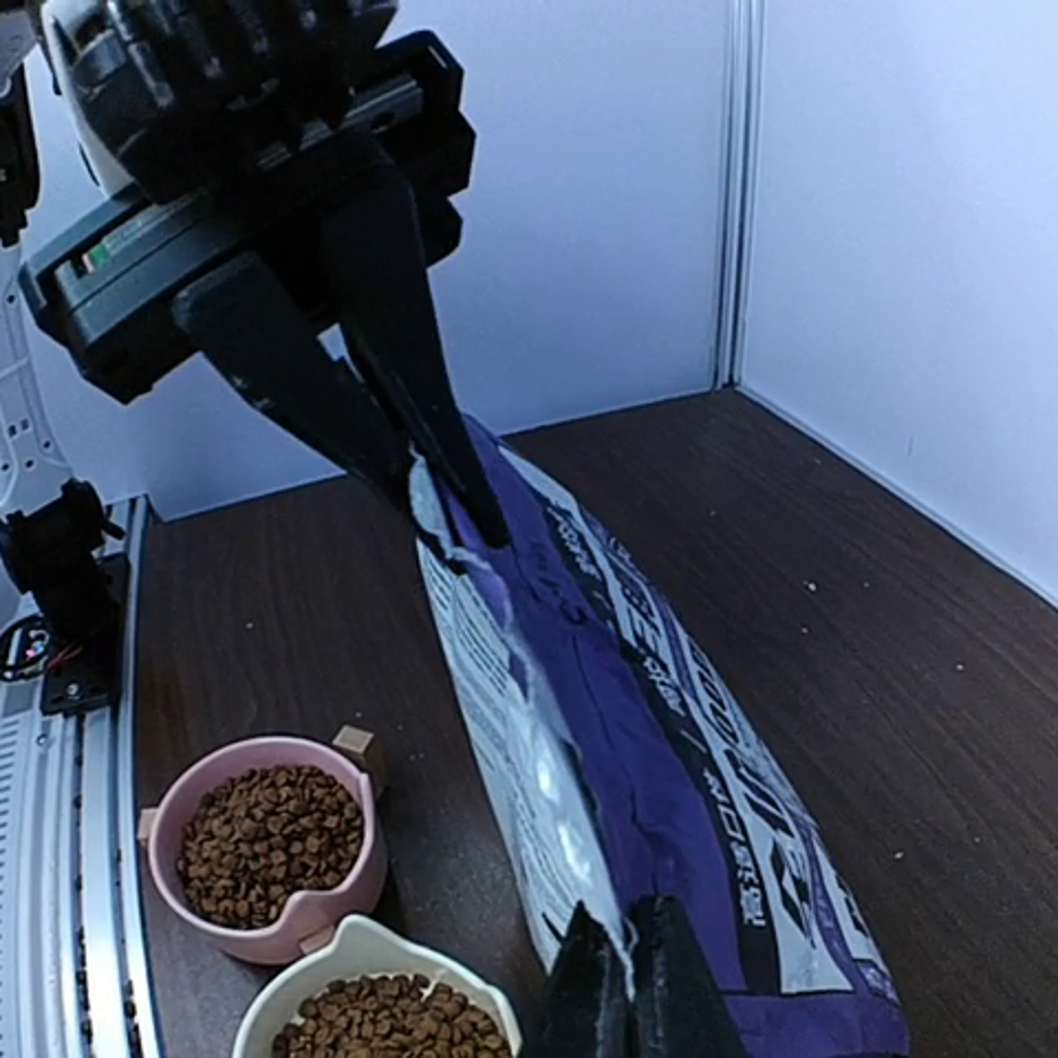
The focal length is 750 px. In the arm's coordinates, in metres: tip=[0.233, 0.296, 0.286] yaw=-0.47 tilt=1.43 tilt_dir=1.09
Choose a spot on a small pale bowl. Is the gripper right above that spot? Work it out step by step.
Small pale bowl: pixel (311, 913)
Going straight down, the gripper lands at: (631, 924)
Gap right in the picture ≈ -0.138 m
Gap up in the picture ≈ 0.105 m
Picture right, in the arm's axes = (cos(yaw), sin(yaw)) = (cos(-0.47), sin(-0.47)) = (0.892, -0.453)
Picture up, in the arm's axes = (-sin(yaw), cos(yaw)) = (0.453, 0.892)
Move = gap right · picture right + gap up · picture up = -0.138 · (0.892, -0.453) + 0.105 · (0.453, 0.892) = (-0.076, 0.156) m
New position = tip + move = (0.233, 0.296) + (-0.076, 0.156) = (0.157, 0.452) m
Distance to move = √((-0.076)² + 0.156²) = 0.174 m
Lined up (within 0.02 m)? 0.174 ≥ 0.02, so no
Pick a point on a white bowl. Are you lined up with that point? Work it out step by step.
White bowl: pixel (366, 948)
Going straight down, the gripper lands at: (631, 924)
Gap right in the picture ≈ -0.112 m
Gap up in the picture ≈ 0.095 m (as if seen from straight overhead; perspective puts the point's pixel below the landing spot)
Picture right, in the arm's axes = (cos(yaw), sin(yaw)) = (cos(-0.47), sin(-0.47)) = (0.892, -0.453)
Picture up, in the arm's axes = (-sin(yaw), cos(yaw)) = (0.453, 0.892)
Move = gap right · picture right + gap up · picture up = -0.112 · (0.892, -0.453) + 0.095 · (0.453, 0.892) = (-0.057, 0.135) m
New position = tip + move = (0.233, 0.296) + (-0.057, 0.135) = (0.176, 0.431) m
Distance to move = √((-0.057)² + 0.135²) = 0.147 m
Lined up (within 0.02 m)? 0.147 ≥ 0.02, so no
